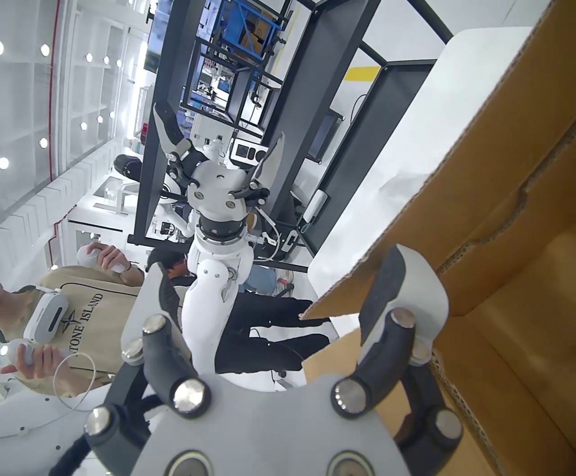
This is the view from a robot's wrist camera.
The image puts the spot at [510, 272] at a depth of 22.9 cm.
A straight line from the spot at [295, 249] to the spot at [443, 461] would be 162.5 cm long.
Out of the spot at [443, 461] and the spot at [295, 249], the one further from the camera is the spot at [295, 249].
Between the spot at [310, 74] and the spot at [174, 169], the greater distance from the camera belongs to the spot at [310, 74].
